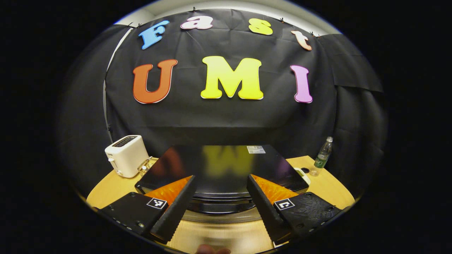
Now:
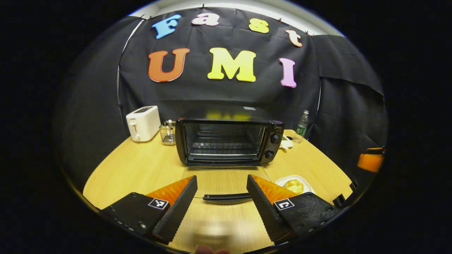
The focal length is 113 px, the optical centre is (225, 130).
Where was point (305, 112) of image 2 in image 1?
[329, 139]
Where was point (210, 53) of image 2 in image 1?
[204, 64]
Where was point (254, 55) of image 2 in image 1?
[259, 63]
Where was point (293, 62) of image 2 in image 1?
[306, 71]
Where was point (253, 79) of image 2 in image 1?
[260, 95]
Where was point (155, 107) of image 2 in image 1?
[139, 137]
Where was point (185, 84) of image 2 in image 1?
[174, 106]
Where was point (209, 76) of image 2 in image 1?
[203, 95]
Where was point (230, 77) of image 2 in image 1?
[230, 94]
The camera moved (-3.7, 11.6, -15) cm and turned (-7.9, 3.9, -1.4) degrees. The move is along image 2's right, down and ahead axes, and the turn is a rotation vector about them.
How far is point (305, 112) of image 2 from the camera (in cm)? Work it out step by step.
Same point in image 1: (329, 139)
Lens distortion: too large to triangulate
Estimated depth ≈ 45.6 cm
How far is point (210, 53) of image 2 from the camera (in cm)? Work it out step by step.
Same point in image 1: (204, 64)
Lens distortion: too large to triangulate
Estimated depth ≈ 57.7 cm
